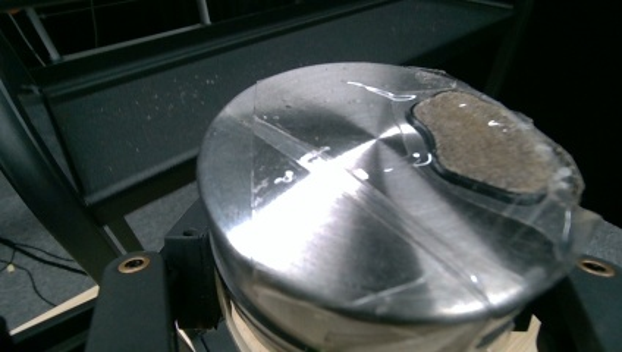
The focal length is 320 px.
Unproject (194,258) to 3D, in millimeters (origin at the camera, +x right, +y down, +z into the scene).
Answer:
(-32, 23, 87)

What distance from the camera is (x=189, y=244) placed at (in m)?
0.086

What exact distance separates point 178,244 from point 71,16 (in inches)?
84.30

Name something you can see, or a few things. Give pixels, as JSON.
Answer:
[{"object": "shiny metal lid", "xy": [352, 198]}]

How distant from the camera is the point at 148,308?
0.068 meters

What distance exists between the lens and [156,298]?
70 mm

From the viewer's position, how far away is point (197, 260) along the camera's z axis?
0.285 ft

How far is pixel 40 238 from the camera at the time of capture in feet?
4.023

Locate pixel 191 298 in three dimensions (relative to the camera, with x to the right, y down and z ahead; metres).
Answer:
(-0.034, 0.034, 0.089)

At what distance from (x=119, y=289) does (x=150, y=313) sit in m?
0.012

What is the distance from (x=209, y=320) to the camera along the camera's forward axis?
9.1 cm

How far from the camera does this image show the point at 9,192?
1407 mm

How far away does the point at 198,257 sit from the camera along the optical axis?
0.087m
